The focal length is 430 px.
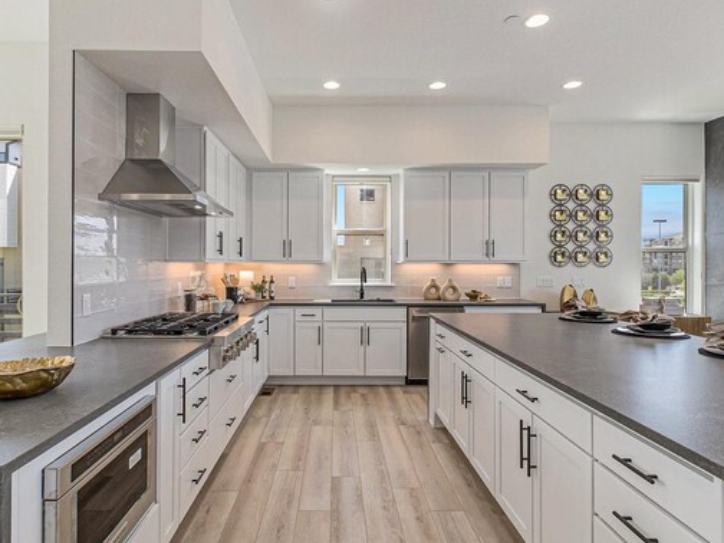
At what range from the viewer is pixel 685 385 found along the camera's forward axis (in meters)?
1.40

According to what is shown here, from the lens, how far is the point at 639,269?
5371mm

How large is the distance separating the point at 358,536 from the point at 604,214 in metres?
4.81

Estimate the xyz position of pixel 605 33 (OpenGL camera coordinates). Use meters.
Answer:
(1.78, 1.75, -3.25)

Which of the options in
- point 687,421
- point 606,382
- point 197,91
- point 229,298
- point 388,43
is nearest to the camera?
point 687,421

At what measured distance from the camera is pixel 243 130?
3471 mm

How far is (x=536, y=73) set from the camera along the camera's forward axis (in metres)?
3.92

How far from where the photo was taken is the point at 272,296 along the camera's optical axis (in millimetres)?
5198

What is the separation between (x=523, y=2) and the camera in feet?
9.31

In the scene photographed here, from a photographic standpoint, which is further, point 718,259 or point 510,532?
point 718,259

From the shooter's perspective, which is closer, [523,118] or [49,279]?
[49,279]

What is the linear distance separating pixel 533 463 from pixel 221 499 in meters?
1.68

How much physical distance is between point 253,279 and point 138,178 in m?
2.81

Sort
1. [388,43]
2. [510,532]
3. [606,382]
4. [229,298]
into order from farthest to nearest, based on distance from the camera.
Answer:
1. [229,298]
2. [388,43]
3. [510,532]
4. [606,382]

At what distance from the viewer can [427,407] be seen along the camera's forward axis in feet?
13.0

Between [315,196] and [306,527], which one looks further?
[315,196]

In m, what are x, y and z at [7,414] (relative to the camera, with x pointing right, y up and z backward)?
(-0.96, -0.39, -1.14)

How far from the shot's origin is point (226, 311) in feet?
11.3

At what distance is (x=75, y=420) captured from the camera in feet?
3.68

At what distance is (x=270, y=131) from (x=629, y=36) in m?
3.21

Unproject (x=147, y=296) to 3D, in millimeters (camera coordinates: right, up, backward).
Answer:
(-1508, -177, -2984)

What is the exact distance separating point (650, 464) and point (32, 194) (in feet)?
12.9

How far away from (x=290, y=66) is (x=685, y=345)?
11.2 feet
